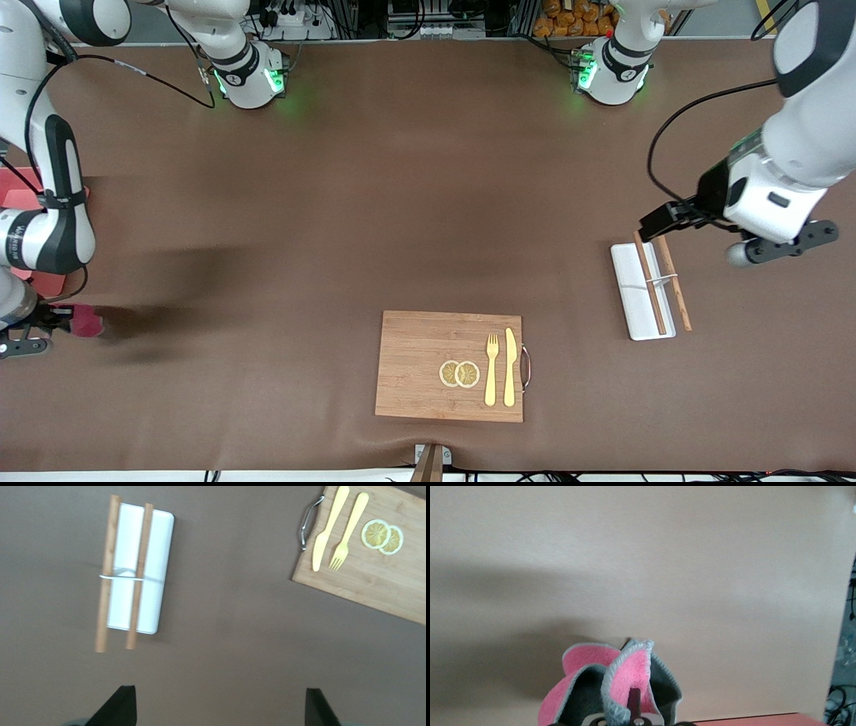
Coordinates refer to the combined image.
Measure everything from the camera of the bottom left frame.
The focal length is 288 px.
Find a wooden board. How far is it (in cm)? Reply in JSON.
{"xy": [415, 573], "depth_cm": 60.7}
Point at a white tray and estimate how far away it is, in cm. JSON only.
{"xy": [155, 584], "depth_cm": 55.8}
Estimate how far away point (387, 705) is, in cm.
66.3
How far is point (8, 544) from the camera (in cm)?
52.9
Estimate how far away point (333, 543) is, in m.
0.575
